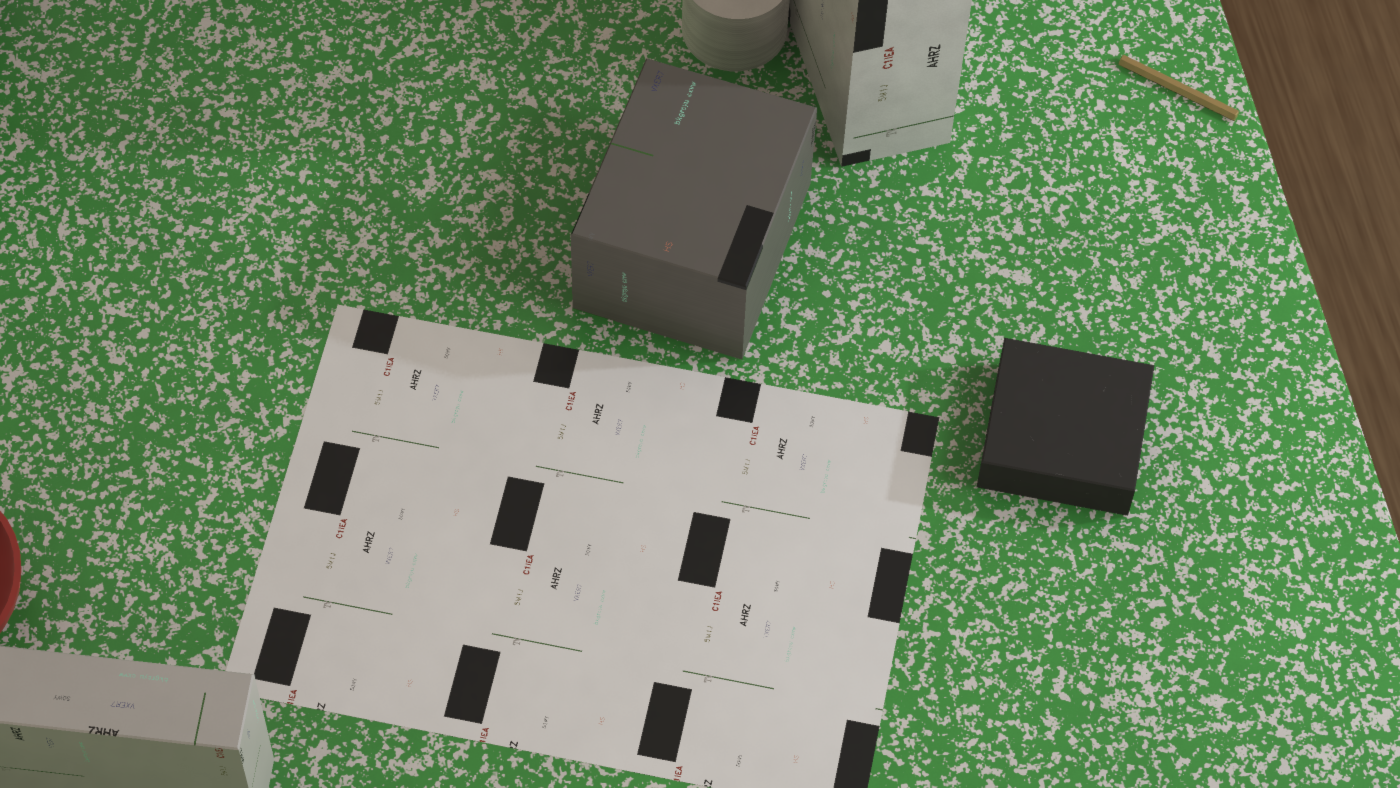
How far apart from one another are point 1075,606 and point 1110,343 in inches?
5.68

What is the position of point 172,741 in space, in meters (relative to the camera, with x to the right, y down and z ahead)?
(-0.222, 0.146, 1.371)

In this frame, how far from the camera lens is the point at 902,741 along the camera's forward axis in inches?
58.17

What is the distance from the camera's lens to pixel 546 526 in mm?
1528

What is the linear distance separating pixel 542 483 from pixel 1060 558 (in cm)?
24.6

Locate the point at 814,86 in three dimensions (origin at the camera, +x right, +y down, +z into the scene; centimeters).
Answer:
(5.8, -15.6, 165.1)

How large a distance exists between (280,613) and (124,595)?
73mm

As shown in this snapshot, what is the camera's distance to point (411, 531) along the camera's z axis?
1525 millimetres

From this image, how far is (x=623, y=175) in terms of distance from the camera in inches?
60.85

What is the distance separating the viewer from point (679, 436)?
155.3 cm

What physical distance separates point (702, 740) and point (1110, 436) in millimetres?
241

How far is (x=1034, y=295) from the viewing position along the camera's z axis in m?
1.60

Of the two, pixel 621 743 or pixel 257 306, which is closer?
pixel 621 743

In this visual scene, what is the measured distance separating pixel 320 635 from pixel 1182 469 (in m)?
0.41

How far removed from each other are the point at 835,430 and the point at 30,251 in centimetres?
40.5

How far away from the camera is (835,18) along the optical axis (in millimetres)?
1567

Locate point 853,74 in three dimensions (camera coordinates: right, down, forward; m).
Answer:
(0.074, -0.153, 1.563)

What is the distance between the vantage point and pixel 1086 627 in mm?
1508

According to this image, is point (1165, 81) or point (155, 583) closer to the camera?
point (155, 583)

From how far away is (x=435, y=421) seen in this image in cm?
155.5

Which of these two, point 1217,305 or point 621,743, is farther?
point 1217,305
